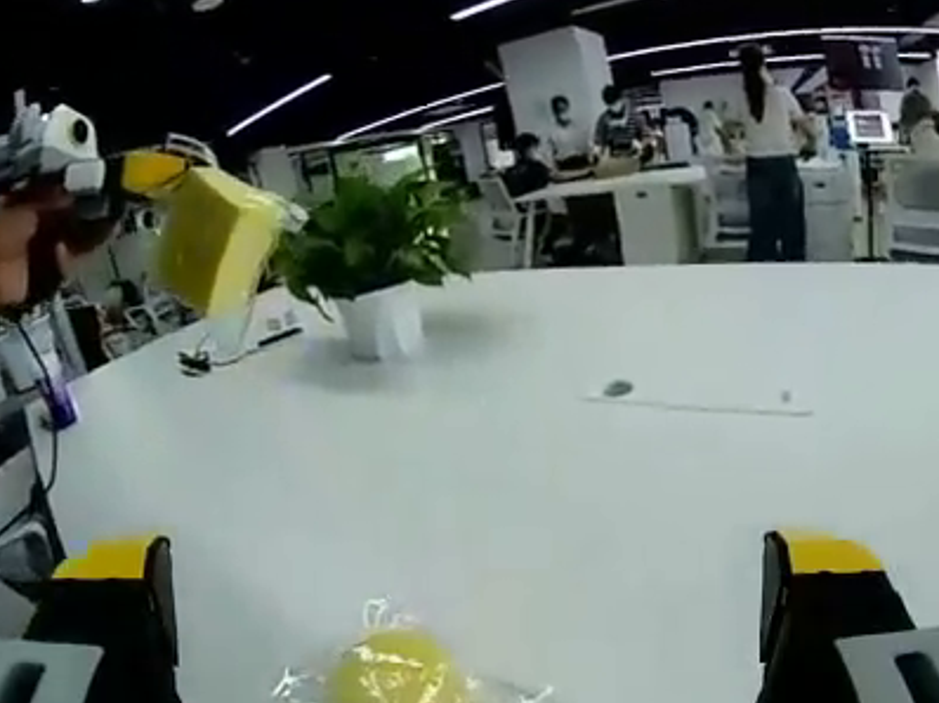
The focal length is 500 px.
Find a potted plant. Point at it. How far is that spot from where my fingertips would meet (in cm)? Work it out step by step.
Where the fingertips would meet: at (509, 527), depth ≈ 12.8 cm
Potted plant: at (373, 244), depth ≈ 80.5 cm
Ahead = object depth − fingertip depth = 80.5 − 12.8 = 67.7 cm
Right of the fingertips ≈ -16.7 cm
Down from the fingertips ≈ -18.8 cm
Straight-line distance = √(ahead² + right² + down²) = √(67.7² + (-16.7)² + (-18.8)²) = 72.2 cm
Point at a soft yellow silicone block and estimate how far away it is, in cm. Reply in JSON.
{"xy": [220, 232], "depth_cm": 29.4}
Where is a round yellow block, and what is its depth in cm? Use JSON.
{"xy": [399, 697], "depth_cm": 22.2}
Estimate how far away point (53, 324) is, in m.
1.58
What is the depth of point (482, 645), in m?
0.29
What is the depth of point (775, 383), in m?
0.51
